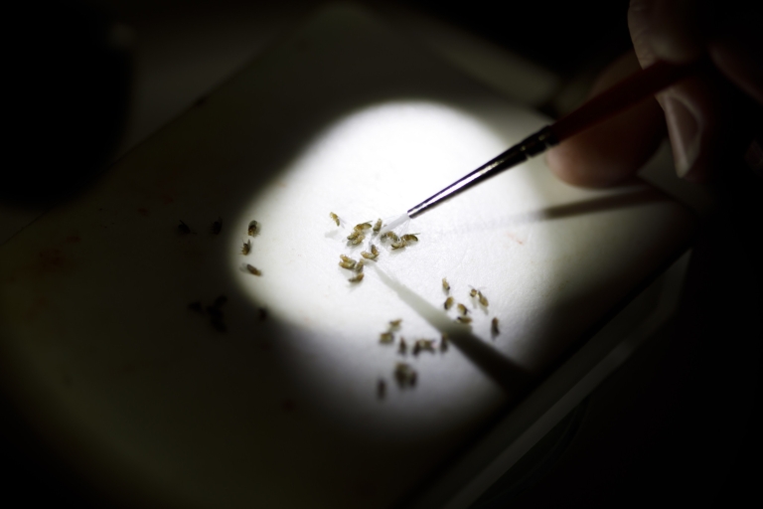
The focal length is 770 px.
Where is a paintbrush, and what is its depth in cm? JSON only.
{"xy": [563, 127], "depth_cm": 12.1}
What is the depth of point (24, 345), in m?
0.11
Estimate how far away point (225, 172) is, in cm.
12.8
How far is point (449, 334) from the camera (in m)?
0.11
